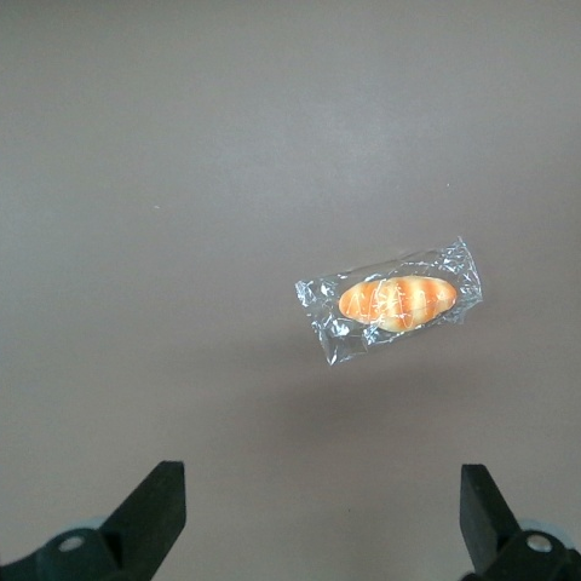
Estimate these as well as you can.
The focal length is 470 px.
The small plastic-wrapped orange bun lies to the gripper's right.
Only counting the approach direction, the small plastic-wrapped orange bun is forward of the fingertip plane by 13.9 inches.
